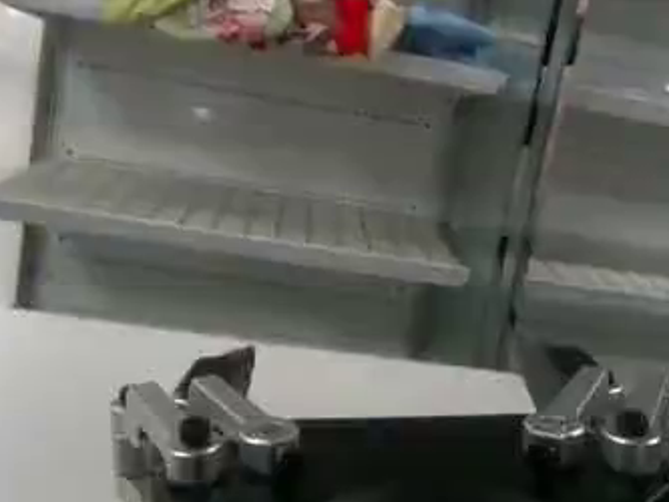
I'd like the distance from the camera to the point at <280, 83>. Measure in cm. Format: JSON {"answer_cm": 149}
What's the depth to the point at <232, 282> (cm)? Format: JSON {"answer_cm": 159}
What's the camera's distance to the point at <481, 382> (cm)? Format: JSON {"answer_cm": 64}
Which is the more distant of the point at <159, 284> and the point at <370, 390>? Format: JSON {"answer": "point at <159, 284>"}
Give the depth of the point at <438, 99> relative to the camera. Measure in cm. Format: JSON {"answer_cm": 151}
What's the range from the camera to the point at <280, 326> (cm)? Format: JSON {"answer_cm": 163}
